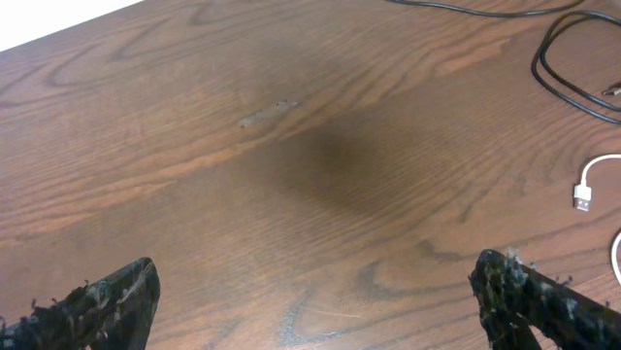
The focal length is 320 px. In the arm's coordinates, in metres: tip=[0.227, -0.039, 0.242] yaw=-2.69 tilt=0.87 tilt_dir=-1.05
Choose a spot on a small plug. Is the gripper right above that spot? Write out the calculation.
Small plug: at (580, 190)
Where the gripper would land: (330, 312)
Error right in the image ≈ 0.274 m
Error up in the image ≈ 0.120 m
Image right, in the arm's axes = (cos(yaw), sin(yaw)) = (cos(-2.69), sin(-2.69)) = (-0.900, -0.436)
Image up, in the arm's axes = (-sin(yaw), cos(yaw)) = (0.436, -0.900)
Move = error right × image right + error up × image up = 0.274 × (-0.900, -0.436) + 0.120 × (0.436, -0.900) = (-0.194, -0.227) m
New position = tip + move = (0.227, -0.039) + (-0.194, -0.227) = (0.033, -0.266) m
Distance to move = √((-0.194)² + (-0.227)²) = 0.299 m
Lined up (within 0.02 m)? 0.299 ≥ 0.02, so no
